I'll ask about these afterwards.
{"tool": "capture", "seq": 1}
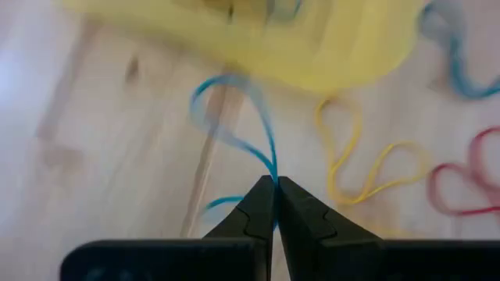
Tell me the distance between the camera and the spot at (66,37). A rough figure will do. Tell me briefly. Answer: The camera depth at the spot at (66,37) is 185 millimeters.
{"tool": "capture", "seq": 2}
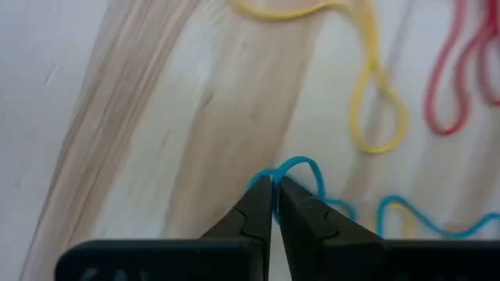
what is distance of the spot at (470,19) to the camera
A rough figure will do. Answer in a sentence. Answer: The camera sees the spot at (470,19) at a depth of 149 millimeters.
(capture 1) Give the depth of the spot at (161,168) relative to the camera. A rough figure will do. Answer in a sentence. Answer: The spot at (161,168) appears at a camera distance of 178 millimeters.
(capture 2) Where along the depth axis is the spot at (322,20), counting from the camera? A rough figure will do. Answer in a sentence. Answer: Relative to the camera, the spot at (322,20) sits at a depth of 120 millimeters.
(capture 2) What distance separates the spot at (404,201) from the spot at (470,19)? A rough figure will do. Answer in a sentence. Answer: From the spot at (404,201) to the spot at (470,19) it is 115 millimeters.
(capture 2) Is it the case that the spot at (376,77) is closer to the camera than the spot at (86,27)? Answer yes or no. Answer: no
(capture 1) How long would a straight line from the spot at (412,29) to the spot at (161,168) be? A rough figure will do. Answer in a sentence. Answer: The estimated distance from the spot at (161,168) to the spot at (412,29) is 221 millimeters.
